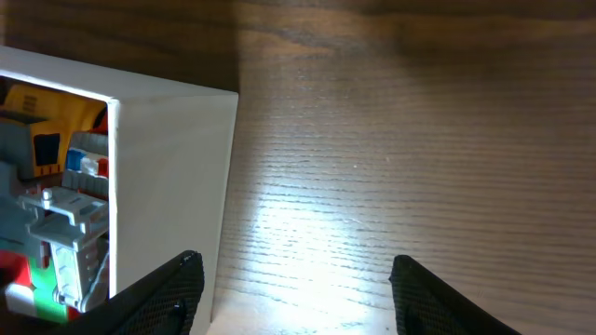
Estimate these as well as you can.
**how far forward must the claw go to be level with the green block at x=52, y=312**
It's 2.5 in.

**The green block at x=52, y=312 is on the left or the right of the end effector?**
The answer is left.

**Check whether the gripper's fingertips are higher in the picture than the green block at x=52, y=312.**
Yes.

